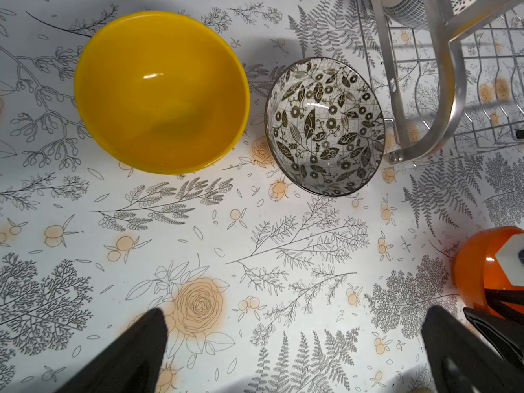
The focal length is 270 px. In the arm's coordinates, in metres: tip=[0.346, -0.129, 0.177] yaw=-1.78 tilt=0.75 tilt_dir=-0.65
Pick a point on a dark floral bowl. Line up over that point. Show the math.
Dark floral bowl: at (323, 125)
Where the gripper would land: (228, 263)
Gap right in the picture ≈ 0.093 m
Gap up in the picture ≈ 0.128 m
Picture right, in the arm's axes = (cos(yaw), sin(yaw)) = (cos(-1.78), sin(-1.78)) = (-0.208, -0.978)
Picture up, in the arm's axes = (-sin(yaw), cos(yaw)) = (0.978, -0.208)
Move = gap right · picture right + gap up · picture up = 0.093 · (-0.208, -0.978) + 0.128 · (0.978, -0.208) = (0.106, -0.118) m
New position = tip + move = (0.346, -0.129) + (0.106, -0.118) = (0.452, -0.247) m
Length of the move = √(0.106² + (-0.118)²) = 0.159 m
Lined up to begin with (within 0.02 m)? 0.159 ≥ 0.02, so no
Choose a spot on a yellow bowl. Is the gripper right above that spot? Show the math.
Yellow bowl: at (160, 93)
Where the gripper would land: (228, 263)
Gap right in the picture ≈ -0.064 m
Gap up in the picture ≈ 0.134 m
Picture right, in the arm's axes = (cos(yaw), sin(yaw)) = (cos(-1.78), sin(-1.78)) = (-0.208, -0.978)
Picture up, in the arm's axes = (-sin(yaw), cos(yaw)) = (0.978, -0.208)
Move = gap right · picture right + gap up · picture up = -0.064 · (-0.208, -0.978) + 0.134 · (0.978, -0.208) = (0.144, 0.035) m
New position = tip + move = (0.346, -0.129) + (0.144, 0.035) = (0.490, -0.094) m
Length of the move = √(0.144² + 0.035²) = 0.148 m
Lined up (within 0.02 m)? 0.148 ≥ 0.02, so no
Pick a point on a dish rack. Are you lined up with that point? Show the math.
Dish rack: at (449, 69)
Where the gripper would land: (228, 263)
Gap right in the picture ≈ 0.121 m
Gap up in the picture ≈ 0.125 m
Picture right, in the arm's axes = (cos(yaw), sin(yaw)) = (cos(-1.78), sin(-1.78)) = (-0.208, -0.978)
Picture up, in the arm's axes = (-sin(yaw), cos(yaw)) = (0.978, -0.208)
Move = gap right · picture right + gap up · picture up = 0.121 · (-0.208, -0.978) + 0.125 · (0.978, -0.208) = (0.097, -0.144) m
New position = tip + move = (0.346, -0.129) + (0.097, -0.144) = (0.443, -0.273) m
Length of the move = √(0.097² + (-0.144)²) = 0.174 m
Lined up (within 0.02 m)? 0.174 ≥ 0.02, so no
